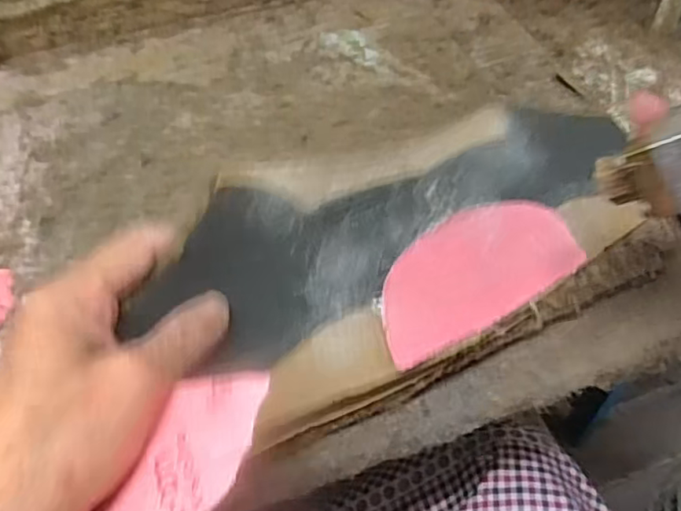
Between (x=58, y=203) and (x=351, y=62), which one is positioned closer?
(x=58, y=203)

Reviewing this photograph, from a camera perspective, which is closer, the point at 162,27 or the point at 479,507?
the point at 479,507

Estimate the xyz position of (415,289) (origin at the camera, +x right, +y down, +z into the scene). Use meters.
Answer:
(0.039, 0.018, 0.319)

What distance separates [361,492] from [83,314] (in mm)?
387

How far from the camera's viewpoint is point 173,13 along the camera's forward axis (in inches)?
22.52

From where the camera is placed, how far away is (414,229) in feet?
1.07

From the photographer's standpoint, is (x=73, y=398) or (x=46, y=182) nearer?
(x=73, y=398)

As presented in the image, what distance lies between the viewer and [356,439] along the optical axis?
336 mm

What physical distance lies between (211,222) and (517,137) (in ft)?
0.67

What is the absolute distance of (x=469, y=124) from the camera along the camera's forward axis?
1.227 ft

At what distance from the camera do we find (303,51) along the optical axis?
552 mm

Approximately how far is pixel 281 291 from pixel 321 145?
0.693 feet

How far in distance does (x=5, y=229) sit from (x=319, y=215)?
0.850ft

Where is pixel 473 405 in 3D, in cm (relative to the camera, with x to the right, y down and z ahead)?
(7.5, 8.4, 34.6)

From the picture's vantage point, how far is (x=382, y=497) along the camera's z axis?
53.8cm

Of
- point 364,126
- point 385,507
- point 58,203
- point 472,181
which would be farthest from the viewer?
point 385,507

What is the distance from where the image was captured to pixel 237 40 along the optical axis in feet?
1.87

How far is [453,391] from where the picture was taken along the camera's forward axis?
355 mm

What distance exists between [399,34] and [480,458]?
0.38 meters

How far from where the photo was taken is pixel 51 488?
200 millimetres

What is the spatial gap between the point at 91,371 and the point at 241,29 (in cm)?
44.5

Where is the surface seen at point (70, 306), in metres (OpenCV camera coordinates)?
(-0.098, 0.019, 0.224)

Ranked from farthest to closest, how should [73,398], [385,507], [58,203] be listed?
[385,507], [58,203], [73,398]
